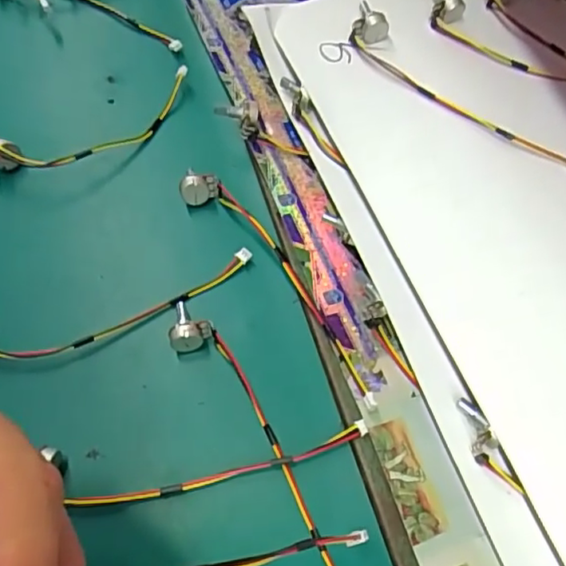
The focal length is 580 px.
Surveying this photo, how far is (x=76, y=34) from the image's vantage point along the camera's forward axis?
0.431 meters

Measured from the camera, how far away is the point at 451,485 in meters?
0.269

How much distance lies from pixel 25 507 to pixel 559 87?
1.149 feet

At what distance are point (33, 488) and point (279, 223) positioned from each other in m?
0.210

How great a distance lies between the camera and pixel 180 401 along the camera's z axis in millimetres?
293

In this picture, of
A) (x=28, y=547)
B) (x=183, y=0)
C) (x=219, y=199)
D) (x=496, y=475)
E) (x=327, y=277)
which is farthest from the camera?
(x=183, y=0)

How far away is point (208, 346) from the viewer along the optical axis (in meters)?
0.305

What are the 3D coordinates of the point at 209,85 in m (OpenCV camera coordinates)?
(-0.048, -0.132, 0.391)

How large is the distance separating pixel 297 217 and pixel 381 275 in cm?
6.3

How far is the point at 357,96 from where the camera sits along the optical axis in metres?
0.345

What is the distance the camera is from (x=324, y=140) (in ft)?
1.121

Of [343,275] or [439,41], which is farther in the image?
[439,41]

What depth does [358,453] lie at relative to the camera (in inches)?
10.93

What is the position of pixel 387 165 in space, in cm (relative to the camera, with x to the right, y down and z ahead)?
(6.2, -6.9, 33.8)

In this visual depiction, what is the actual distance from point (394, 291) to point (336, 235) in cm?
5.7

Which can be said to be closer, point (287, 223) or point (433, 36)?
point (287, 223)

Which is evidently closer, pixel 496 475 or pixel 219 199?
pixel 496 475

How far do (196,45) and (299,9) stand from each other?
0.240 feet

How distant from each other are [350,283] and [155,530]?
151mm

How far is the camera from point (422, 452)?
27.3cm

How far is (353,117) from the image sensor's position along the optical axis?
345 millimetres

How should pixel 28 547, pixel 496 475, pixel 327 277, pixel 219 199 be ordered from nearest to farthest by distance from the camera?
pixel 28 547 → pixel 496 475 → pixel 327 277 → pixel 219 199

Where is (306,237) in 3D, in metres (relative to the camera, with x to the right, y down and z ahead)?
(0.014, -0.026, 0.325)
